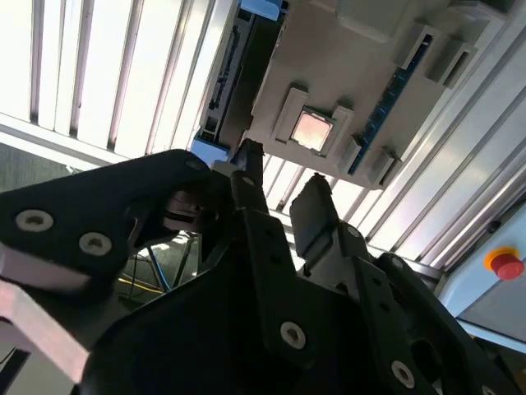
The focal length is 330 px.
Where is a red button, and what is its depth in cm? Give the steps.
Location: (508, 267)
Edge pixels: (497, 276), (516, 257)
Span in pixels = √((516 - 497)² + (276 - 257)²) = 27 px
Real span ≈ 2.8 cm
Depth = focal length · real span / span in pixels = 330 · 2.8 / 27 = 34.2 cm
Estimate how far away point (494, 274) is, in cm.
38.7
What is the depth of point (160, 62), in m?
0.306
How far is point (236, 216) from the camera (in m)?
0.096
